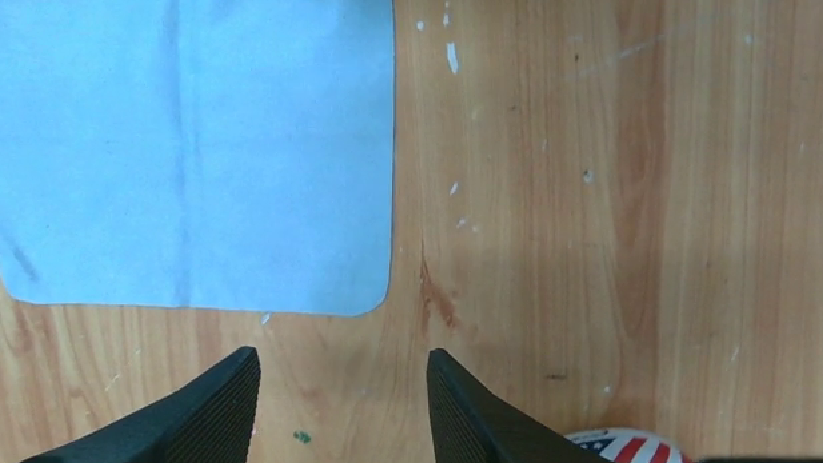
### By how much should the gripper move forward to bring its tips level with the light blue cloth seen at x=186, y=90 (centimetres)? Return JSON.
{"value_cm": 8.1}

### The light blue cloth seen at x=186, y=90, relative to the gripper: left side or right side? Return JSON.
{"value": "left"}

